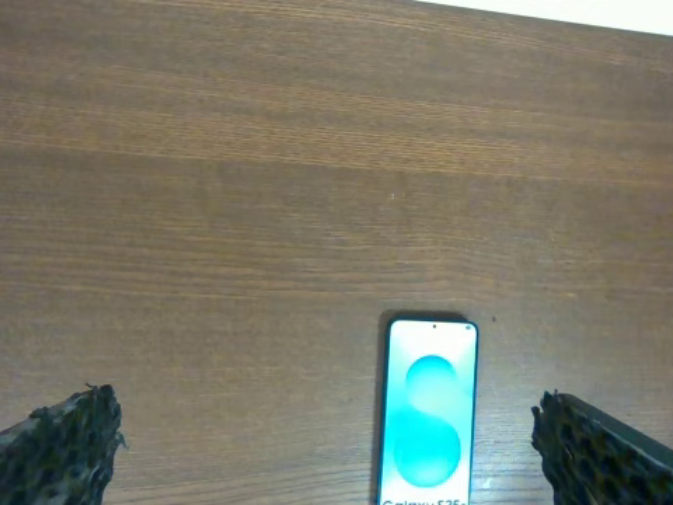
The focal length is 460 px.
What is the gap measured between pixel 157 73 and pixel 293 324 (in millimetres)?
220

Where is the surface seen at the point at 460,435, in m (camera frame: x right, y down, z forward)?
(0.099, 0.147, 0.364)

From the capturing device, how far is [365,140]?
375 mm

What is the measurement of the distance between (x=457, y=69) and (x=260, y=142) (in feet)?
0.603

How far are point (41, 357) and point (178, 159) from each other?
0.568 feet

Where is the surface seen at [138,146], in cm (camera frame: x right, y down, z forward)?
(-15.0, -8.0, 34.2)

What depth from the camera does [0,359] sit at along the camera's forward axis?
316mm

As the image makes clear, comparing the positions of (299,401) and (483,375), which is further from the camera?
(483,375)

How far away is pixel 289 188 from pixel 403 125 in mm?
110

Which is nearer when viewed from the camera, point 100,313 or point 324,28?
point 100,313

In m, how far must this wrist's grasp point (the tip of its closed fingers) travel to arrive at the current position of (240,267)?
0.266

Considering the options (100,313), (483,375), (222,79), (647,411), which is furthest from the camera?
(647,411)

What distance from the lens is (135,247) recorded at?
0.337m

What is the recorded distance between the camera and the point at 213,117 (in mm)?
354

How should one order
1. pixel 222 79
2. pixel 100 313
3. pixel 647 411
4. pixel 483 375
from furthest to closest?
pixel 647 411 → pixel 483 375 → pixel 222 79 → pixel 100 313

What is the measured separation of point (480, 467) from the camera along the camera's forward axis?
14.72 inches

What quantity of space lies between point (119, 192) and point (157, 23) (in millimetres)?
136

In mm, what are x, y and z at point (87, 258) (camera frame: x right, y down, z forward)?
(-182, 5, 331)

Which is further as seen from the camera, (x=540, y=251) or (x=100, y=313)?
(x=540, y=251)

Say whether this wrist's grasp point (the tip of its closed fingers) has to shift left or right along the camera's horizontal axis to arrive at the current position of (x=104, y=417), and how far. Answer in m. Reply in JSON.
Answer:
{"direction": "left", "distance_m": 0.045}

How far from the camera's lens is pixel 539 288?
0.394 m

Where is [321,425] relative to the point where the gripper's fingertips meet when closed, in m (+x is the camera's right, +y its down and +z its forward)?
(-0.010, 0.101, 0.258)

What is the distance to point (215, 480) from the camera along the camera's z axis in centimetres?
33.6

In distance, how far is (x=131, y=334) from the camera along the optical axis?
0.333 meters

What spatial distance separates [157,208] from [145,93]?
0.089 meters

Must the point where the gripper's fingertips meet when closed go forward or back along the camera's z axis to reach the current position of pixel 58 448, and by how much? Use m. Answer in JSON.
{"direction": "back", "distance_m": 0.020}

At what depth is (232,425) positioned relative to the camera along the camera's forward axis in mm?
341
